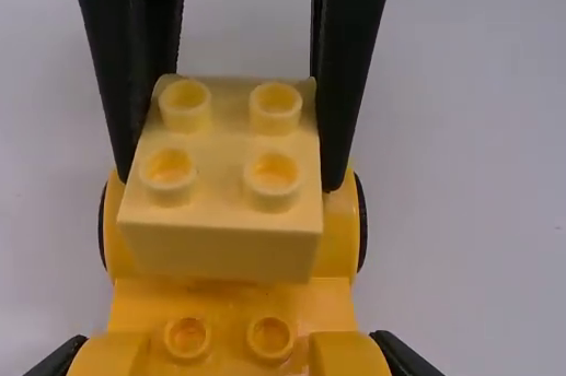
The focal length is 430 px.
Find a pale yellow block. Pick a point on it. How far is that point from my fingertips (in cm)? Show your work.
Where the fingertips would meet: pixel (233, 357), depth ≈ 9.5 cm
Pale yellow block: pixel (194, 220), depth ≈ 7.1 cm
Forward = object depth - fingertip depth = 7.1 - 9.5 = -2.4 cm
Right of the fingertips ≈ -0.7 cm
Down from the fingertips ≈ -3.2 cm
Straight-line distance = √(forward² + right² + down²) = √((-2.4)² + (-0.7)² + (-3.2)²) = 4.1 cm
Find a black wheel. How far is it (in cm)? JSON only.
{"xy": [359, 188], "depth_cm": 9.9}
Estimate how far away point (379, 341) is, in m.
0.09
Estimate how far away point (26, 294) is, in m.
0.12
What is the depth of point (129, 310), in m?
0.09
